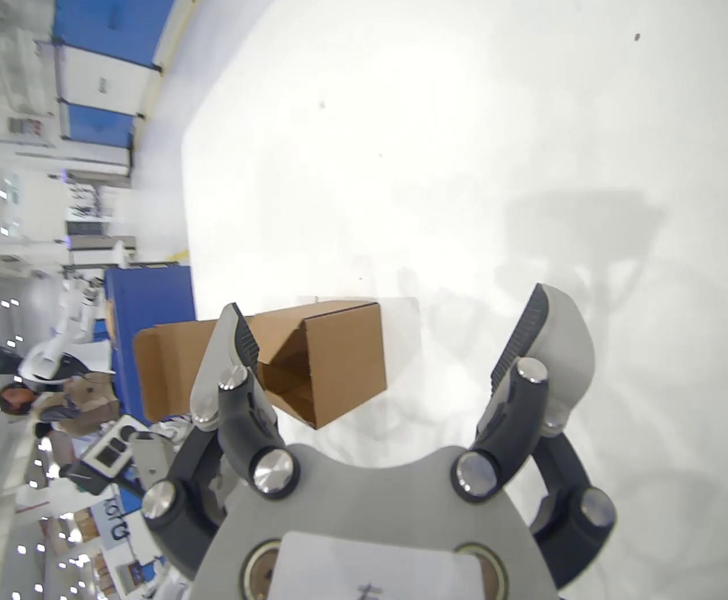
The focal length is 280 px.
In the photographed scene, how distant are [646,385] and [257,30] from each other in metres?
0.556

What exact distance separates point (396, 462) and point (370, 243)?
0.202 meters

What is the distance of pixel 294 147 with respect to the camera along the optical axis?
31.5 cm

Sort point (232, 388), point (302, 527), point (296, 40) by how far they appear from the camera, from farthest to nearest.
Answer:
point (296, 40) > point (232, 388) > point (302, 527)

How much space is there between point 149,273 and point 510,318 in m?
1.275

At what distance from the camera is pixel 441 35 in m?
0.182

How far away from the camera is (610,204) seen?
135 millimetres

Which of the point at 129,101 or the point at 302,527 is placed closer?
the point at 302,527

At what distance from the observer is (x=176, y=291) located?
111.0 cm

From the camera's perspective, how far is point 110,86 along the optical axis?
3269mm

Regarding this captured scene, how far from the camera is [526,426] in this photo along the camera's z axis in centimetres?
6.7

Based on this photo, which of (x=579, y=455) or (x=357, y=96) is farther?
(x=357, y=96)

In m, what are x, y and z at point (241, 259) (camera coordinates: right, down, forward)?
(-0.194, -0.067, 0.442)

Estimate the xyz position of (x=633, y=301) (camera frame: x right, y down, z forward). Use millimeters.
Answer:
(138, 1, 134)

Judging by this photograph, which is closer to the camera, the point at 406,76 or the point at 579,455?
the point at 579,455

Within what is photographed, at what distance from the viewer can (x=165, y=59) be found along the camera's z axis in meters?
3.216

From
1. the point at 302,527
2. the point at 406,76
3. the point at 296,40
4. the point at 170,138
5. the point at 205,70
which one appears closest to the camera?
the point at 302,527

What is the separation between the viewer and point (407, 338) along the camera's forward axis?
234 millimetres

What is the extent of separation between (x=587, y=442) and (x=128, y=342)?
1.341 metres

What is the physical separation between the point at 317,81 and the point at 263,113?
121 millimetres

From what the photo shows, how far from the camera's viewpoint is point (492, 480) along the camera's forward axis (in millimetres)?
56

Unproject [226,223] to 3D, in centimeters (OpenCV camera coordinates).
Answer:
(-23.5, -13.3, 47.2)

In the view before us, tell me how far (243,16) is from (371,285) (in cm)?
278.1
